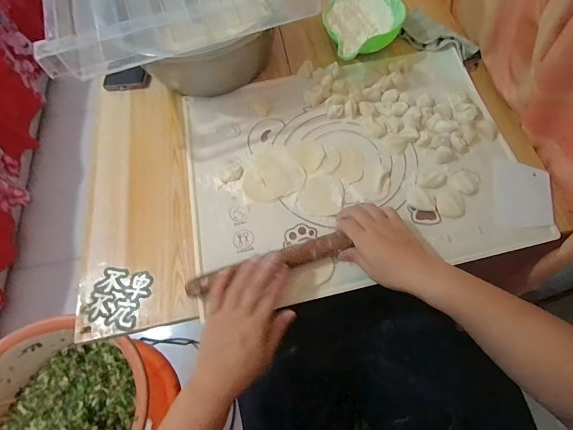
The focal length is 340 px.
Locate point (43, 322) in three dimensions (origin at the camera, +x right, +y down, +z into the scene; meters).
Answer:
(-0.397, 0.178, 0.615)

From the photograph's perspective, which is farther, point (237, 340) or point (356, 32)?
point (356, 32)

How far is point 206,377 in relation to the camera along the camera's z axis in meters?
0.376

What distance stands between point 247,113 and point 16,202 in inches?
36.51

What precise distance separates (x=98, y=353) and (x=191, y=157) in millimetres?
384

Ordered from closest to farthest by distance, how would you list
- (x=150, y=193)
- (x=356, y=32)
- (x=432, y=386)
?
(x=432, y=386), (x=150, y=193), (x=356, y=32)

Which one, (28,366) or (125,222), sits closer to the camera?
(125,222)

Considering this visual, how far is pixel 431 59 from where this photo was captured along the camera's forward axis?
0.601m

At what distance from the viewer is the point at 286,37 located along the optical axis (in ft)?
2.240

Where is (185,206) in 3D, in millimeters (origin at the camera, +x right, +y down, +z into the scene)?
(-148, -13, 533)

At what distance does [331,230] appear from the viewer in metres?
0.482

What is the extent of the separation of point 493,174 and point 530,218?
8.4 centimetres

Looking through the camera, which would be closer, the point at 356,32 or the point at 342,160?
the point at 342,160

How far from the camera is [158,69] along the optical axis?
0.580 meters

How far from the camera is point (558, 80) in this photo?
401 millimetres

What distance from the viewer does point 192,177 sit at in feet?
1.823

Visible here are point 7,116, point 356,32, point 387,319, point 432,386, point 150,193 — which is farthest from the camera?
point 7,116

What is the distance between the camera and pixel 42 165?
1237 mm

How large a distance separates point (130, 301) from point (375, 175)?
387mm

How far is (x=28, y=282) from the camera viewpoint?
1080 millimetres

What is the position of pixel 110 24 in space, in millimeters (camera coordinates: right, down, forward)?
(-258, -284, 544)

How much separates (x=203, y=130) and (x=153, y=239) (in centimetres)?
20.1

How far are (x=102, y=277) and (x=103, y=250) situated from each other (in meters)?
0.042
